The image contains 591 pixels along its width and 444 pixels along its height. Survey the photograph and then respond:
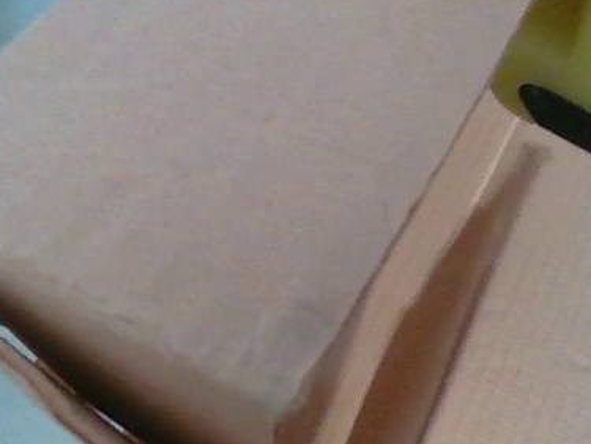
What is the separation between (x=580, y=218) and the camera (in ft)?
0.568

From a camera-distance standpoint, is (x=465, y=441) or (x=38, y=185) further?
(x=465, y=441)

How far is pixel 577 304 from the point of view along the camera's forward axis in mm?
162

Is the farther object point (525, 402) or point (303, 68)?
point (525, 402)

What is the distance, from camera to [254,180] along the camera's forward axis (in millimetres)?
48

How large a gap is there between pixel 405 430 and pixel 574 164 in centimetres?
9.5

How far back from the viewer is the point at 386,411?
0.461 feet

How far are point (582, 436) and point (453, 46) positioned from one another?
0.424ft

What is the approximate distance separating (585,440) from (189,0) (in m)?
0.141

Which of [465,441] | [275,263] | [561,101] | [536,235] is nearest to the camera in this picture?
[275,263]

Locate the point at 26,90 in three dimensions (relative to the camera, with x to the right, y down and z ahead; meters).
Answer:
(-0.023, -0.011, 0.053)

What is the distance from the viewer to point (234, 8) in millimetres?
58

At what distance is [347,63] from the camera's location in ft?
0.178

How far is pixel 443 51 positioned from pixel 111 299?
0.112 ft

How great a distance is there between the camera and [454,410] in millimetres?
143

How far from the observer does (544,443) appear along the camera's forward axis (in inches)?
5.73

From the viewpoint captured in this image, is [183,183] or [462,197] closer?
[183,183]

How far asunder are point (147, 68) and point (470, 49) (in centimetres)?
2.8

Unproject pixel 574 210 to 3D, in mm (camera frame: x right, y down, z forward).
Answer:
(77, -3, 174)

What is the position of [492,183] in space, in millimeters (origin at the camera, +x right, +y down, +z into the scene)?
(54, -10, 174)

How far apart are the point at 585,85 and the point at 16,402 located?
125 mm

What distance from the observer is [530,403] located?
5.83 inches

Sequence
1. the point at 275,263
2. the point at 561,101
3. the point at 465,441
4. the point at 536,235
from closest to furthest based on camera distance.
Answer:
1. the point at 275,263
2. the point at 561,101
3. the point at 465,441
4. the point at 536,235
